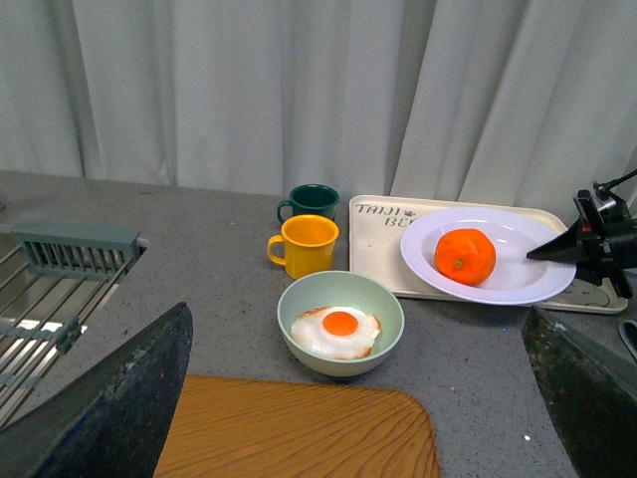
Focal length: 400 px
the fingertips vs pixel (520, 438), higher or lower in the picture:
Higher.
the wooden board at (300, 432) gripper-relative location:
Left: 2.6 centimeters; down: 25.3 centimeters; forward: 14.2 centimeters.
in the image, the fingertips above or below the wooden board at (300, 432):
Above.
